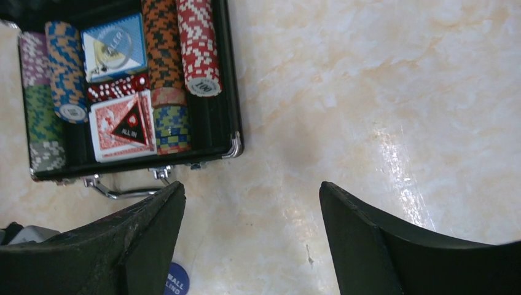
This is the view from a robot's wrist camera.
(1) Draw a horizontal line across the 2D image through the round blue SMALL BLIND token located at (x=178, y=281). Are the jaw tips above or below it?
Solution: Above.
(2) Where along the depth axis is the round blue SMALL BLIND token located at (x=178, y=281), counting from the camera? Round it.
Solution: About 0.33 meters.
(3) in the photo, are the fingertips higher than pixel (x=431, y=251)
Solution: Yes.
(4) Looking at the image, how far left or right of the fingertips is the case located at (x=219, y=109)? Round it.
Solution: 0.04 meters left.
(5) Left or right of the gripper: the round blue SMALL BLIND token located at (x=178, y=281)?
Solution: Left.
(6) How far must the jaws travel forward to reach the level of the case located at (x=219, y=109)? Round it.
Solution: About 0.15 meters.
